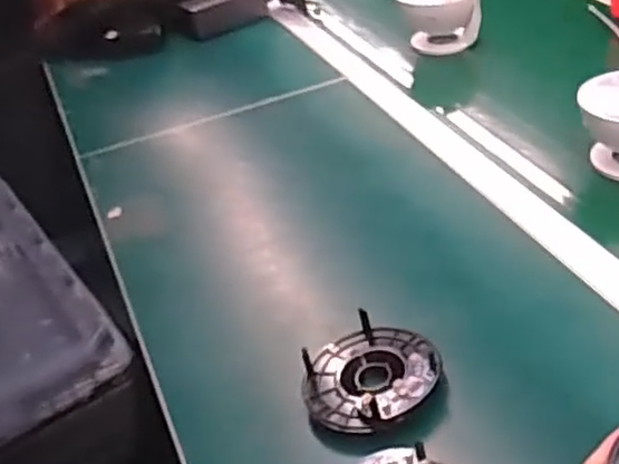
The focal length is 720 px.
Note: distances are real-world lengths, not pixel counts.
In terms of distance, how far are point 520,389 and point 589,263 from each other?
0.139 meters

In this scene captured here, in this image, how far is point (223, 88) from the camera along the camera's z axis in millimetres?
1242

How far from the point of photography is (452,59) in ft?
3.585

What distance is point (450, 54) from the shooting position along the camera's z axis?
1094 mm

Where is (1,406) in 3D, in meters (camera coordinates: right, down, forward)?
(-0.254, 0.155, 0.719)

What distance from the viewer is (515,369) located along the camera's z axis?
0.656m

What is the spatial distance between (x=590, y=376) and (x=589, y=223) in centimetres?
39.5

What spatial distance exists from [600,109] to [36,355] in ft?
1.996

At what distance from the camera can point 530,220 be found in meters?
0.670

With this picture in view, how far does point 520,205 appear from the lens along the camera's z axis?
0.692 m

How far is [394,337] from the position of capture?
22.71 inches

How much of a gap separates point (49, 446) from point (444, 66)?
2.355 ft

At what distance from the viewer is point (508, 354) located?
66.0 centimetres

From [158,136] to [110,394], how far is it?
0.366 meters

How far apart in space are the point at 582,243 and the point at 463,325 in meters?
0.142

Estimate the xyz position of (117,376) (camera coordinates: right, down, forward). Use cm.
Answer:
(-17.3, 14.1, 76.7)

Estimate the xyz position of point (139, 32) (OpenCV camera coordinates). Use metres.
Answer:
(-0.244, -0.309, 1.270)

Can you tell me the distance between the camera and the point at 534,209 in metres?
0.686
